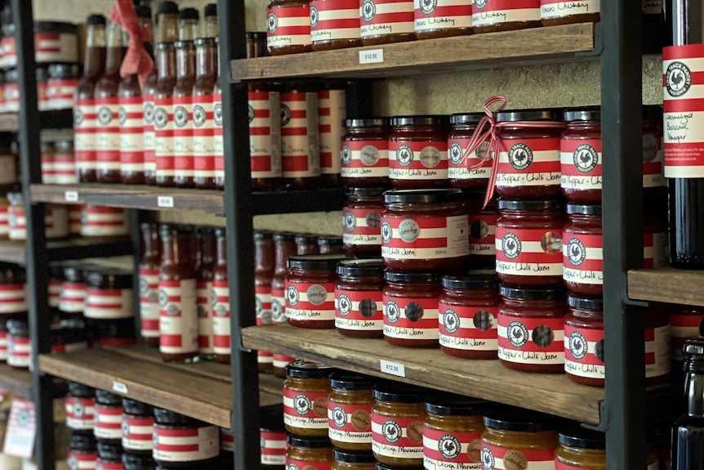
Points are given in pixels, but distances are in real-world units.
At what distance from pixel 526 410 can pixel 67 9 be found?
2.44 m

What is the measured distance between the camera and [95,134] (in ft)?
8.52

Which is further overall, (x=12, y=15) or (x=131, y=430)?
(x=12, y=15)

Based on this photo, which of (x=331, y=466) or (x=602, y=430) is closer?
(x=602, y=430)

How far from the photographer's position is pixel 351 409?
1.74 m

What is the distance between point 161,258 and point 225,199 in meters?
0.71

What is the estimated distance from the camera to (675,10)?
124 centimetres

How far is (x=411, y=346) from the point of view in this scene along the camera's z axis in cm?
165

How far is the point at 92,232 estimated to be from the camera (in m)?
2.90

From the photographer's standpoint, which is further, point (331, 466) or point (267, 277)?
point (267, 277)

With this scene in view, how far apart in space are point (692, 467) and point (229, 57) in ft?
3.69

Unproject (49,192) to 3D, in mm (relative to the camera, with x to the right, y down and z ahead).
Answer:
(-795, -112, 2619)

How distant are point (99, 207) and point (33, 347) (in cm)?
44

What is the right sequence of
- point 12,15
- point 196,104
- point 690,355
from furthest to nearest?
point 12,15 > point 196,104 > point 690,355

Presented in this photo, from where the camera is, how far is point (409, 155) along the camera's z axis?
171 centimetres

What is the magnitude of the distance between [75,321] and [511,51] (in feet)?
6.10

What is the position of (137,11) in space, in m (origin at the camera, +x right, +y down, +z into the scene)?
(-0.54, -0.57, 2.52)

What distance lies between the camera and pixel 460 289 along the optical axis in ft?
5.09

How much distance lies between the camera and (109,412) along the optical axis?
2529 millimetres

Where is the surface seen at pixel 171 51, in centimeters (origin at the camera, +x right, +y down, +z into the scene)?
(-41, -42, 229)

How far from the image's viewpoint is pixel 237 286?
196cm

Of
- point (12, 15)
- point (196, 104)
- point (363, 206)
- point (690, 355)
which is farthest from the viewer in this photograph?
point (12, 15)

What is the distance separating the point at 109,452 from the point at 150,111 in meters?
0.88
